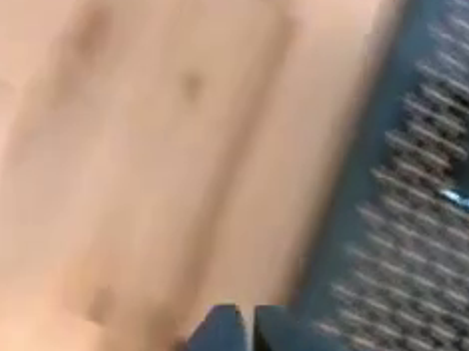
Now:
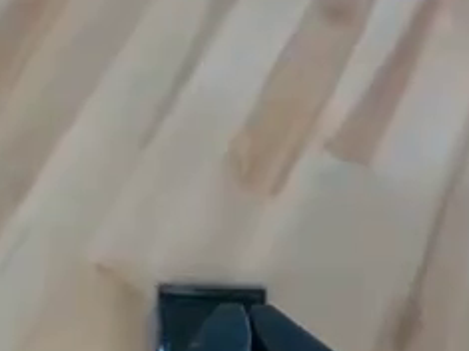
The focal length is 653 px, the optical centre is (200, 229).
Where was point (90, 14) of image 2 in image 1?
out of view
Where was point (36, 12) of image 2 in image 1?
out of view
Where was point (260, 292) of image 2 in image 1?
out of view
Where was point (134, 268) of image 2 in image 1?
out of view
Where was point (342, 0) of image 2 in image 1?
out of view
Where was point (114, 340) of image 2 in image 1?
out of view
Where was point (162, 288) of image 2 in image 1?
out of view
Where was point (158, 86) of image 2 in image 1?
out of view
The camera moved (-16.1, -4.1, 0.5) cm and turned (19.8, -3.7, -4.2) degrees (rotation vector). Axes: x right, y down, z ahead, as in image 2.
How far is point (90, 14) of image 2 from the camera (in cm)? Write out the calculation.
In image 1: out of view, so can't triangulate
Estimated depth ≈ 42.2 cm
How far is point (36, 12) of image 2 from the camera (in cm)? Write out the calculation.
In image 1: out of view, so can't triangulate
Estimated depth ≈ 41.6 cm
